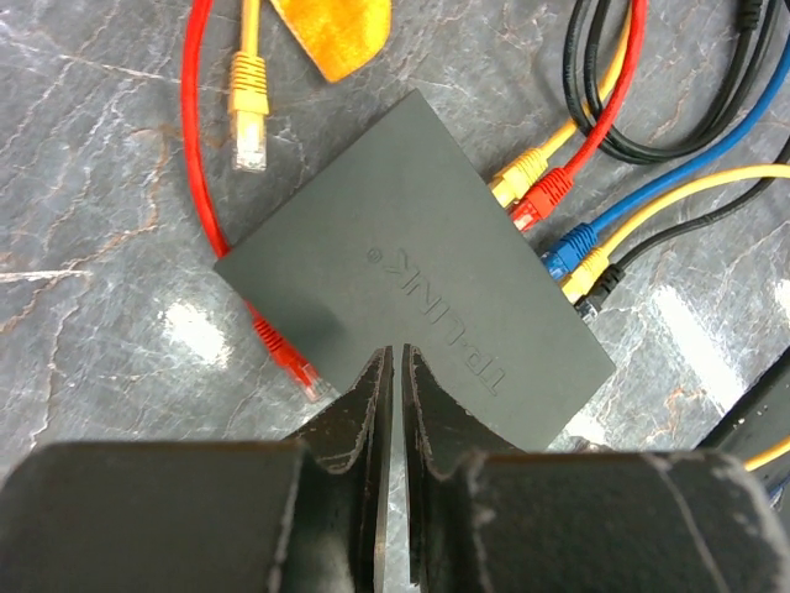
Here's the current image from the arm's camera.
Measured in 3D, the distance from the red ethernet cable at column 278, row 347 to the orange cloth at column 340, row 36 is 13 centimetres.
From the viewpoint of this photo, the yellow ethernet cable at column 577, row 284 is 23 centimetres away.
